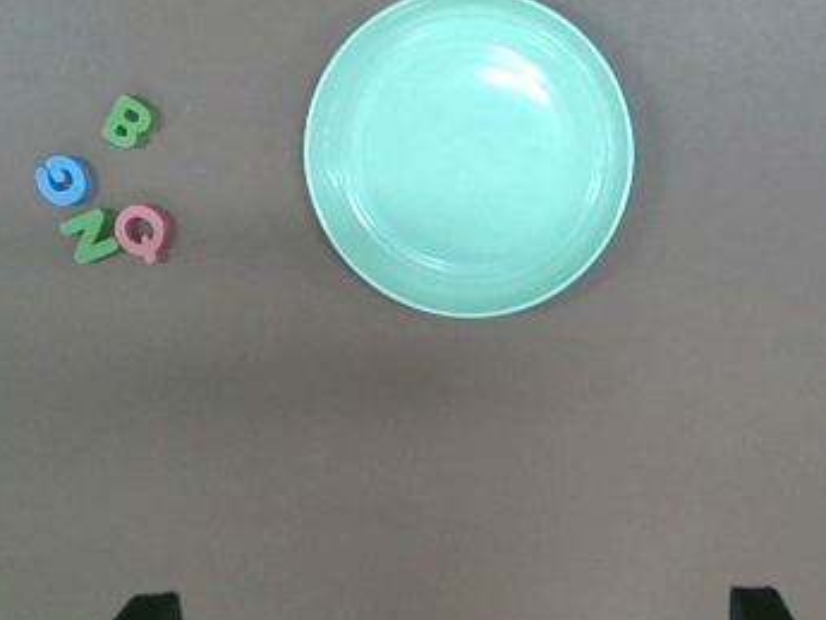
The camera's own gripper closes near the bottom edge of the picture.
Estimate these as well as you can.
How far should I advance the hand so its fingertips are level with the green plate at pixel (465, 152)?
0.425 m
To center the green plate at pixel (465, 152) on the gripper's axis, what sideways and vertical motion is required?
left by 0.018 m, up by 0.084 m
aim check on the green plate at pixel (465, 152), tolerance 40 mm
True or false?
false
